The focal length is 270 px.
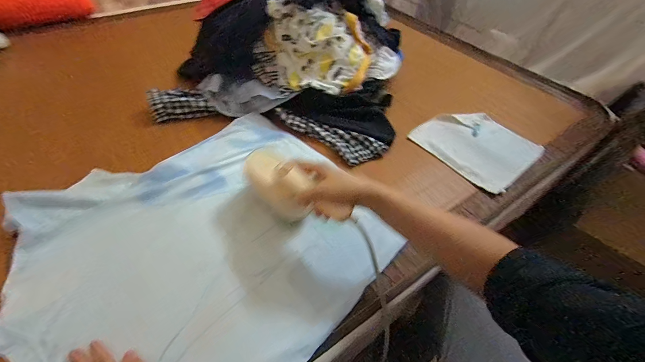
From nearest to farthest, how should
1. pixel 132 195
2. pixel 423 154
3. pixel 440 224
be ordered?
1. pixel 440 224
2. pixel 132 195
3. pixel 423 154

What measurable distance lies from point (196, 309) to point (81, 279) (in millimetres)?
177

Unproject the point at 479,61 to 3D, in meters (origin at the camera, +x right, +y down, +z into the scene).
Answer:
(0.561, -0.430, 0.980)

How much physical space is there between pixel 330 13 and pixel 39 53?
0.955 meters

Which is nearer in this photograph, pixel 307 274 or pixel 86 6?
pixel 307 274

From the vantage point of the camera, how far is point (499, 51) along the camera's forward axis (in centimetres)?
165.6

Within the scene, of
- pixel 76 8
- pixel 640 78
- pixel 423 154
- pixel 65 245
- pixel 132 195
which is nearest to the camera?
pixel 65 245

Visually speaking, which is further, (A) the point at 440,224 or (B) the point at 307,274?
(B) the point at 307,274

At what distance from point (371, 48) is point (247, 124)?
15.18 inches

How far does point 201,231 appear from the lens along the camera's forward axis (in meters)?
0.500

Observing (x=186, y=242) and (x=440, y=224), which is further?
(x=186, y=242)

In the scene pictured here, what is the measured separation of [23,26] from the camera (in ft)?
2.982

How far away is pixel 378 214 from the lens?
0.391 meters

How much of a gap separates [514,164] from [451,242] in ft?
1.351

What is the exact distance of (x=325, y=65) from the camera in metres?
0.646

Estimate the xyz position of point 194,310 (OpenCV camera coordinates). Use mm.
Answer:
(-202, 205, 435)

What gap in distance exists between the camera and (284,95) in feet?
2.114

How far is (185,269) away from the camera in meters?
0.466

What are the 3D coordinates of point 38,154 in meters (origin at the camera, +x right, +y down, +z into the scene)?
(-0.656, -0.060, 0.632)

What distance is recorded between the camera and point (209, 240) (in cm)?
49.5

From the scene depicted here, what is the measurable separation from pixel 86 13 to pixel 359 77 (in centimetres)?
110.8

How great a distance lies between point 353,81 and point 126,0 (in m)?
1.106

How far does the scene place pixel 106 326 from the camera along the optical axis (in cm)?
39.4
